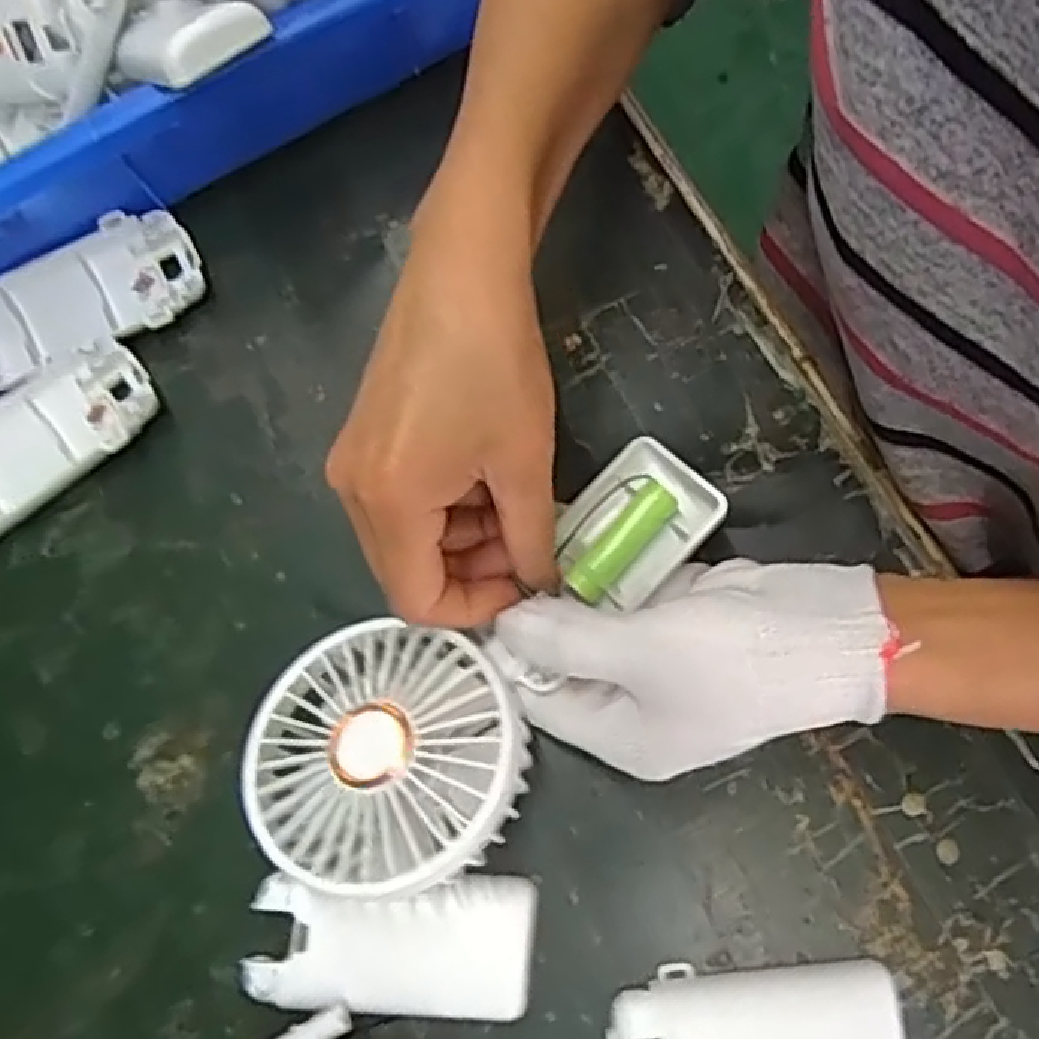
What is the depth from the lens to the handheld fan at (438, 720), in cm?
32.4
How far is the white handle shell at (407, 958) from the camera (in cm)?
31.9
